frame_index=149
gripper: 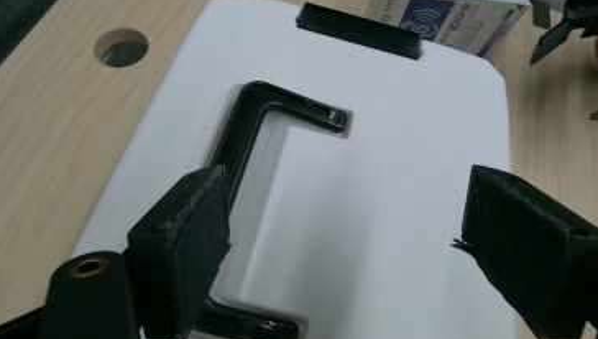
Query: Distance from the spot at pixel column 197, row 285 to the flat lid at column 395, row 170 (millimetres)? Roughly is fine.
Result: approximately 109 millimetres
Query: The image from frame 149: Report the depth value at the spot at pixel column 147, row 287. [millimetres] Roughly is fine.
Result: approximately 68 millimetres
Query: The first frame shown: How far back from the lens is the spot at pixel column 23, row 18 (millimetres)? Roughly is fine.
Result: approximately 1184 millimetres
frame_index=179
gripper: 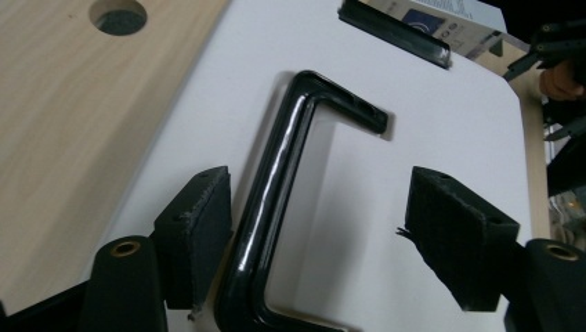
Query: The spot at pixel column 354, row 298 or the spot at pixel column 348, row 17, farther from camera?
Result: the spot at pixel column 348, row 17
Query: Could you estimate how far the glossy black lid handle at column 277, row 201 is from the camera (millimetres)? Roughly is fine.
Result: approximately 108 millimetres
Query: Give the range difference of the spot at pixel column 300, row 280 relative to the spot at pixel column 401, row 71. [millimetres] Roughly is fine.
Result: approximately -49 millimetres
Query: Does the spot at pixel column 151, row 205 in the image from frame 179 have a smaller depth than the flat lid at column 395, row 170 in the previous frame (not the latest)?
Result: yes
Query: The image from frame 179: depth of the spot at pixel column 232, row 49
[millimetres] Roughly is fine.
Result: approximately 132 millimetres
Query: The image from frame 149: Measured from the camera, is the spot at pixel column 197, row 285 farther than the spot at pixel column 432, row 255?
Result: no
